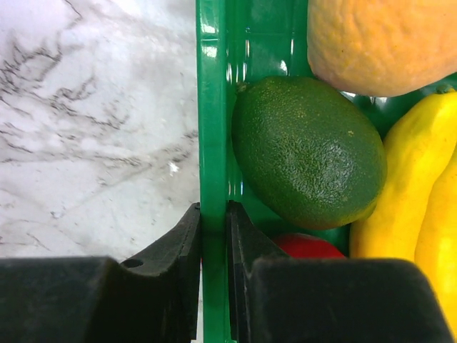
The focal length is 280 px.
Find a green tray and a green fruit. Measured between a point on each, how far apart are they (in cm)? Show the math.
Green tray: pixel (250, 39), depth: about 15.9 cm
Green fruit: pixel (310, 156), depth: about 11.7 cm
Gap in the image plane: about 7.3 cm
Depth gap = 15.9 - 11.7 = 4.2 cm
Total distance = sqrt(gap in the image plane^2 + depth gap^2) = sqrt(7.3^2 + 4.2^2) = 8.4 cm
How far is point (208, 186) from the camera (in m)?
0.122
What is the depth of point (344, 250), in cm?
18.2
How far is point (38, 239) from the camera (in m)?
0.209
